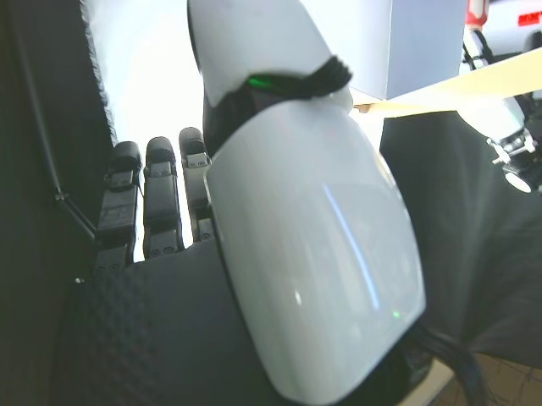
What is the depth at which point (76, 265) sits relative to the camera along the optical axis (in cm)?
34.9

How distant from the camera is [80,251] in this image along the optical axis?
0.35 meters
